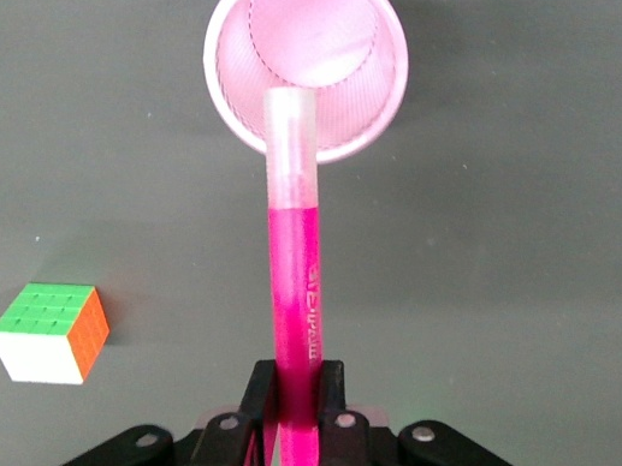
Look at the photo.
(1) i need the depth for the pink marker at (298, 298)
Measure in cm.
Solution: 14.2 cm
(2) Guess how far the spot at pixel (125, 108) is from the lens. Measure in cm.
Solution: 31.9 cm
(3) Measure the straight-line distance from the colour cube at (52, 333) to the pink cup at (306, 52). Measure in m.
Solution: 0.289 m
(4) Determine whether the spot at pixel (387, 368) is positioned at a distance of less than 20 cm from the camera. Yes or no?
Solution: no
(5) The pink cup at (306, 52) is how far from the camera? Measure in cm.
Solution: 28.1 cm
